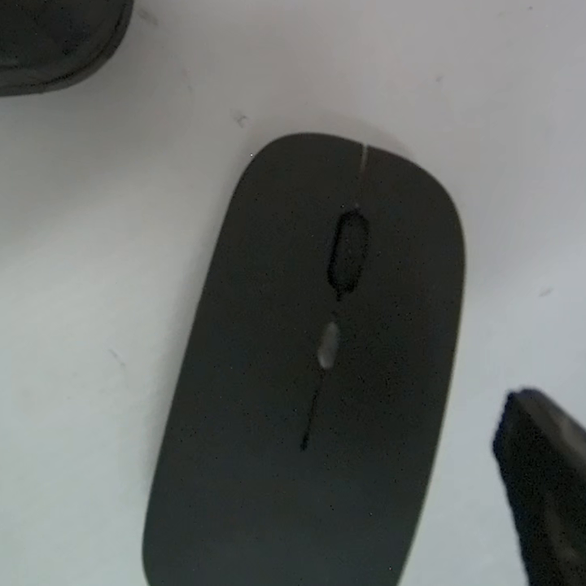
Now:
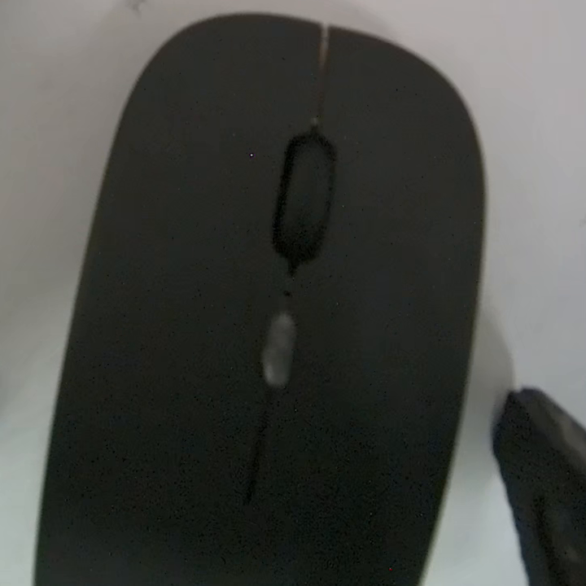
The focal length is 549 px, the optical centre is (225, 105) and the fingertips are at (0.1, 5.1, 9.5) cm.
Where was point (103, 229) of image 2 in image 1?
[220, 262]
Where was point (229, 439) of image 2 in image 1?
[293, 403]
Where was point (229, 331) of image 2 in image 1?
[295, 333]
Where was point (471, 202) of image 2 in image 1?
[456, 269]
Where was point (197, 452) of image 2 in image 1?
[269, 414]
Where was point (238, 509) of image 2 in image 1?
[296, 451]
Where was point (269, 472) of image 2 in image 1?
[315, 432]
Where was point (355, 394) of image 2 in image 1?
[373, 383]
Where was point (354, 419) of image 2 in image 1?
[372, 401]
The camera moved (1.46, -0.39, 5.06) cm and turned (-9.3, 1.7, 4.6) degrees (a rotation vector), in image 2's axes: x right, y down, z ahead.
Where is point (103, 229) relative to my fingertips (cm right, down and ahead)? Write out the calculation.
Same point in image 1: (220, 262)
Lens distortion: small
With the camera's turn undone = (220, 262) rotated by (9.3, -1.7, -4.6) degrees = (213, 170)
Shift in x = 213 - 103 = 110 px
Pixels from centre = 213 - 225 = -12 px
Depth = (focal length * move right - pixels from centre * move ahead) / shift = (549 * 1.46 - (-12) * 5.06) / 110 = (801.54 - (-60.72)) / 110 = 862.26 / 110 = 7.8 cm
Right of the camera = (x - centre x) * depth / focal length = (103 - 225) * 7.8 / 549 = -1.7 cm
Down from the camera = (y - centre y) * depth / focal length = (229 - 105) * 7.8 / 549 = 1.8 cm
Offset = (right, down, depth) - fingertips = (-1.7, 1.8, 7.8) - (0.1, 5.1, 9.5) = (-1.8, -3.3, -1.7) cm
Between the fingers? no
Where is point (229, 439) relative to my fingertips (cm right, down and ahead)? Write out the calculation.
Same point in image 1: (293, 403)
Lens distortion: small
With the camera's turn undone = (293, 403) rotated by (9.3, -1.7, -4.6) degrees = (291, 290)
Shift in y = 290 - 439 = -149 px
Pixels from centre = 290 - 105 = 185 px
Depth = (focal length * move down - pixels from centre * move ahead) / shift = (549 * (-0.39) - 185 * 5.06) / (-149) = (-214.11 - 936.1) / (-149) = -1150.21 / (-149) = 7.7 cm
Right of the camera ≈ 0.1 cm
Down from the camera ≈ 4.4 cm
Offset = (right, down, depth) - fingertips = (0.1, 4.4, 7.7) - (0.1, 5.1, 9.5) = (0.0, -0.7, -1.8) cm
Between the fingers? maybe
